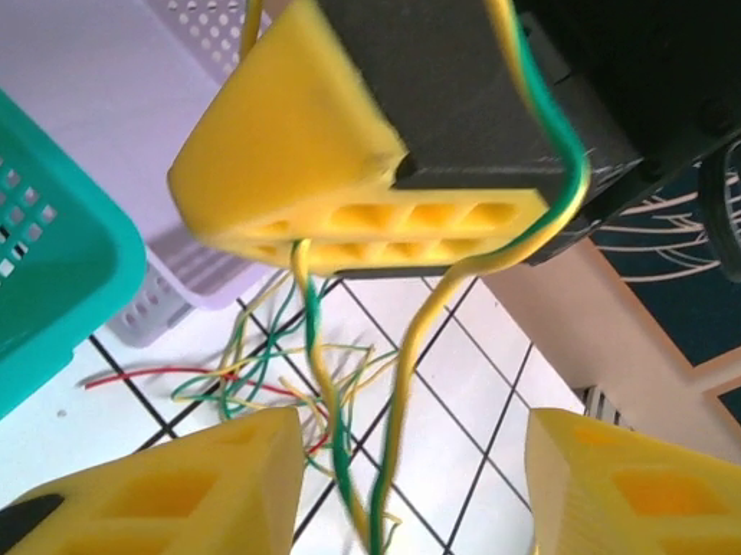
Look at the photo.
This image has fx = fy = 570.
To bring the tool in line with the teal basket at (45, 253), nudge it left.
The camera is separated from the teal basket at (45, 253) by 10.1 inches.
